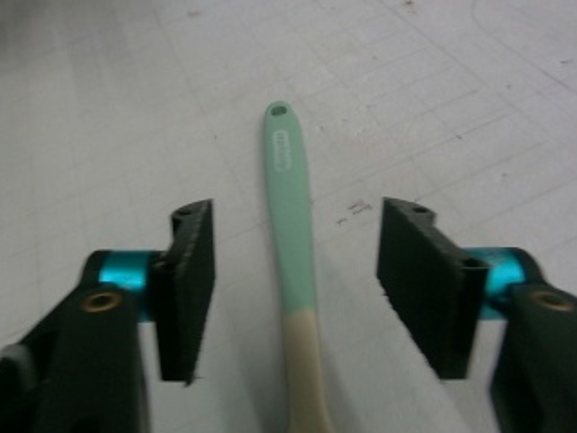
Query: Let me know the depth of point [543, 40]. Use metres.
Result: About 0.203 metres.
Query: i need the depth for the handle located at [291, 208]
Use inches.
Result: Depth: 6.2 inches.
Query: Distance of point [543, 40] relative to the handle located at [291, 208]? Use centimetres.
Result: The distance is about 15.7 centimetres.
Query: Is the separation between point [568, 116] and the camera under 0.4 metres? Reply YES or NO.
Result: YES.
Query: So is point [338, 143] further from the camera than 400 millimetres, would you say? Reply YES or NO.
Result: NO.
